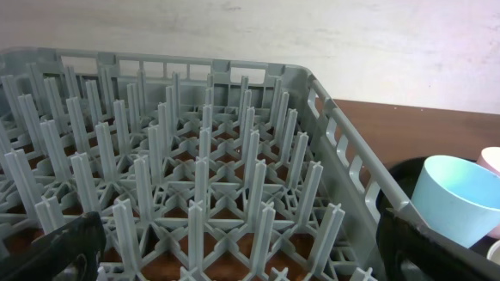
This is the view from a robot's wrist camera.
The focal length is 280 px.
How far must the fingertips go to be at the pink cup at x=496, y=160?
My estimate: 35.1 centimetres.

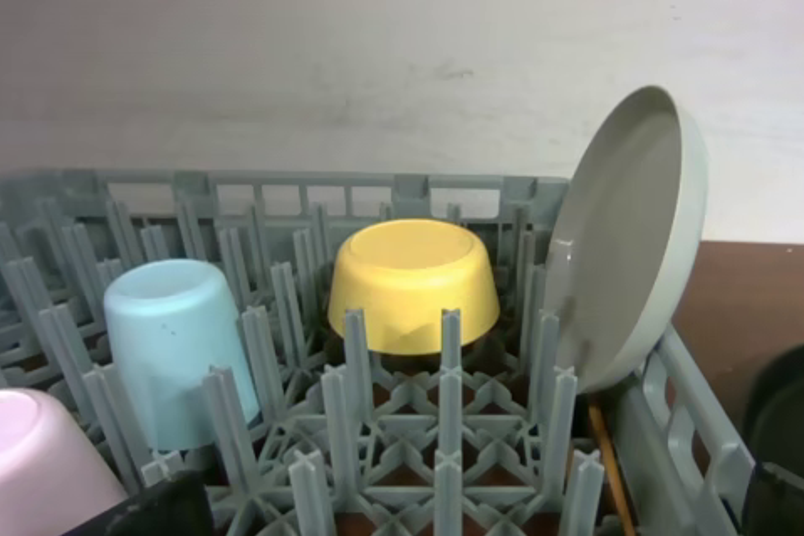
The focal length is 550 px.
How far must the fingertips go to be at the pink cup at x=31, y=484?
My estimate: 17.0 centimetres.

